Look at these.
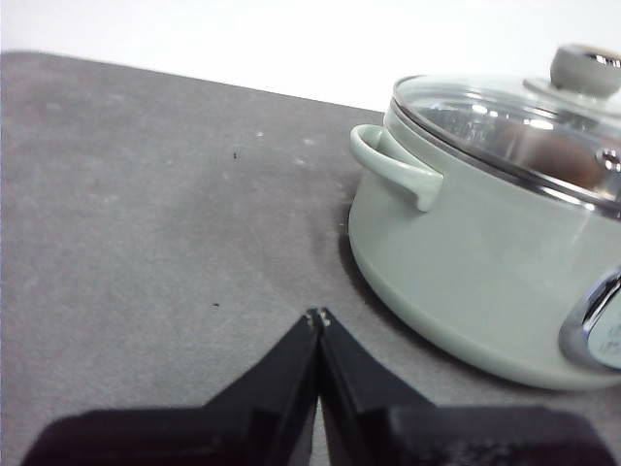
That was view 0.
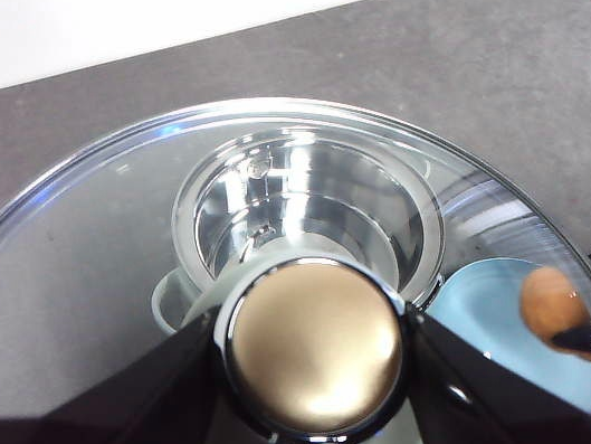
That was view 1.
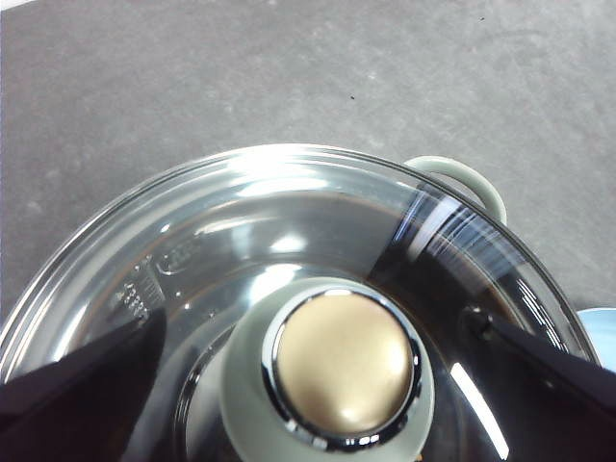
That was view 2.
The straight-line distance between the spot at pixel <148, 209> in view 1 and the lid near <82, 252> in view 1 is 85 mm.
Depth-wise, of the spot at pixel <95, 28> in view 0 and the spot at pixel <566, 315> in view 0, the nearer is the spot at pixel <566, 315> in view 0.
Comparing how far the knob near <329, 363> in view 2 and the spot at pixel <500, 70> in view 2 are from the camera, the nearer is the knob near <329, 363> in view 2.
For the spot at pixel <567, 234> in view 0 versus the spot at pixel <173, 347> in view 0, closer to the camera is the spot at pixel <567, 234> in view 0.
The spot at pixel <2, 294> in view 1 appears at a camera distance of 536 mm.
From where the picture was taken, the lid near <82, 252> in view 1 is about 569 mm away.
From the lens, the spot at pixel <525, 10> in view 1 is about 949 mm away.
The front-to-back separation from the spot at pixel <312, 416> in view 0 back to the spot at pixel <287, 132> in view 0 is 490 mm.
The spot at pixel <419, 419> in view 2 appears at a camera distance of 140 mm.
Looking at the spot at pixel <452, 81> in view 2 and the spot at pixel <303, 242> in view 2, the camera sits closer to the spot at pixel <303, 242> in view 2.
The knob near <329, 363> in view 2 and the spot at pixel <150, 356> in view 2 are 49 mm apart.
